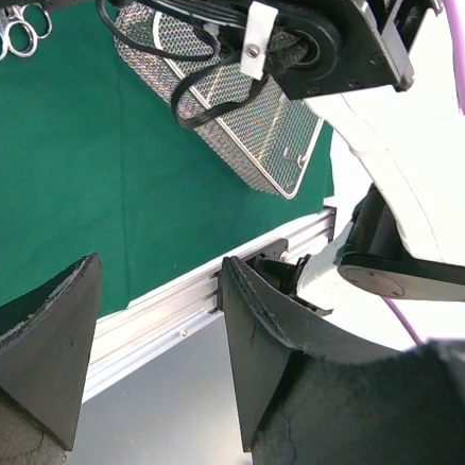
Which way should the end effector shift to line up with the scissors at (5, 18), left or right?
It's left for the scissors at (5, 18).

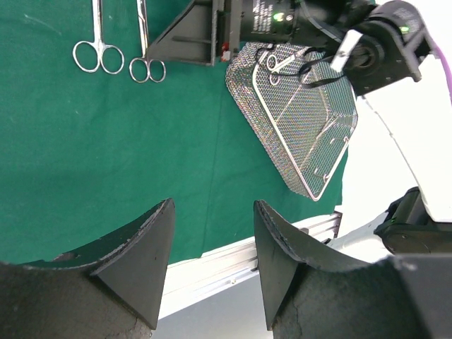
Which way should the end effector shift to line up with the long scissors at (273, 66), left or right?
It's right for the long scissors at (273, 66).

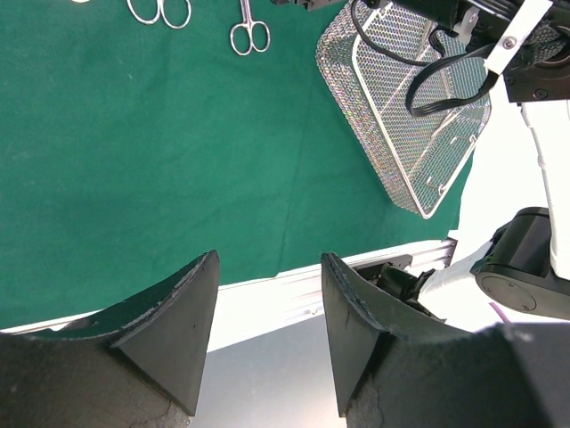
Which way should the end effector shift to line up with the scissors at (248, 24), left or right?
It's left for the scissors at (248, 24).

